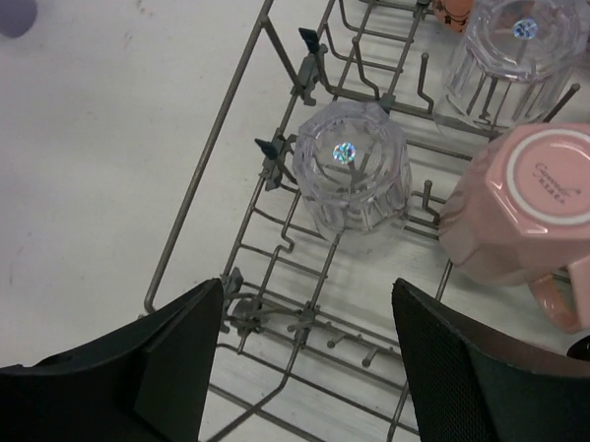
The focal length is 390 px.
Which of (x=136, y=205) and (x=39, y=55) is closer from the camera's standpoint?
(x=136, y=205)

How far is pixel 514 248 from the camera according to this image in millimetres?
185

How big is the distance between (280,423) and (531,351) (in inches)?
12.37

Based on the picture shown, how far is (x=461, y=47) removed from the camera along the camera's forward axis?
23.3cm

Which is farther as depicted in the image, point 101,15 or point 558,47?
point 101,15

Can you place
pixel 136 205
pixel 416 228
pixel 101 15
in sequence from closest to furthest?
pixel 416 228 → pixel 136 205 → pixel 101 15

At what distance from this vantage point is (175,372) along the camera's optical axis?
10.3cm

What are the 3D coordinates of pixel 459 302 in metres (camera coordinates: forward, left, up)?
(0.316, -0.137, -0.068)

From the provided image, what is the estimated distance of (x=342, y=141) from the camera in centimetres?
22.6

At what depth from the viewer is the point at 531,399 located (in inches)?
1.89

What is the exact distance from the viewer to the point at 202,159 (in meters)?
0.216

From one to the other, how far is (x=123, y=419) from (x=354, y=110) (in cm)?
19.4

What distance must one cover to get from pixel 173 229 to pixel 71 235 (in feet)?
0.933

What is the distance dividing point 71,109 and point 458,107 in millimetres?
425

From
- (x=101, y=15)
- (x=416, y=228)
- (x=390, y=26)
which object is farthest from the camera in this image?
(x=101, y=15)

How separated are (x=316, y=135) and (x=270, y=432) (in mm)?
266

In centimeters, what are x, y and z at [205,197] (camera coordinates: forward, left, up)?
(39.5, 9.0, 2.4)

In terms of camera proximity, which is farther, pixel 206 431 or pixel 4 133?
pixel 4 133

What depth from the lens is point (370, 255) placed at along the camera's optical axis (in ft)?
1.119

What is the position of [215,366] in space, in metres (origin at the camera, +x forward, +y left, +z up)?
(0.363, 0.075, -0.138)

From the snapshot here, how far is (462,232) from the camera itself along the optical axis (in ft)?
0.743

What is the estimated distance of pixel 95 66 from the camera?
46.1 centimetres

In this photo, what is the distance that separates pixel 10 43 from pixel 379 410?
606mm
